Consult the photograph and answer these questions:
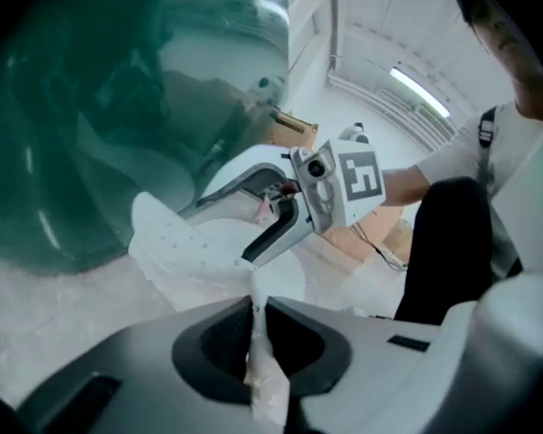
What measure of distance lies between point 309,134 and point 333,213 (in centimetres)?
67.4

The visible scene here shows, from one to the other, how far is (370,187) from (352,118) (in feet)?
11.622

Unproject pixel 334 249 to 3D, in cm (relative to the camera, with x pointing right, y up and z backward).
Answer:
(39.4, -19.6, -84.5)

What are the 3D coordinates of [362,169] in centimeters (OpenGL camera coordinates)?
(11.7, 6.1, -16.5)

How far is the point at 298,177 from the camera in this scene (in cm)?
17.0

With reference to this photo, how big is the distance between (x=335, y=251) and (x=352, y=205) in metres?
0.751

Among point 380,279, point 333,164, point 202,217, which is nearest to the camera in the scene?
point 333,164

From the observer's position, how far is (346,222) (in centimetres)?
16.1

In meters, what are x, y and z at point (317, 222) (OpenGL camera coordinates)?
(0.059, -0.007, -0.181)

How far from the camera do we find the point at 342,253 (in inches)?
33.75

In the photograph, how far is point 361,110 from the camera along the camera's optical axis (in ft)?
8.035

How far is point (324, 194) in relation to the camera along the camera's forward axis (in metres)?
0.166

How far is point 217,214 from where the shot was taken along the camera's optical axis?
0.528 metres

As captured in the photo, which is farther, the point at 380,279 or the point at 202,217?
the point at 380,279

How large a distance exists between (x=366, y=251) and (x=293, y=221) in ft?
3.197

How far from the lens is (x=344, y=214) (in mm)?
161

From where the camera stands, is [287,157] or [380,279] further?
[380,279]

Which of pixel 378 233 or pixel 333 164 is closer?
pixel 333 164

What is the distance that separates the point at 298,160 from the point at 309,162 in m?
0.015

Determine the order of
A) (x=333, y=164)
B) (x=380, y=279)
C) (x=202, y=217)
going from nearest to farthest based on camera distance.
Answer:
(x=333, y=164) → (x=202, y=217) → (x=380, y=279)

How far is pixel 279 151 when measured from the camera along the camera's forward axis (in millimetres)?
171

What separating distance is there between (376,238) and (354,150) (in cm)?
95.8

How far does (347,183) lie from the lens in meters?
0.160
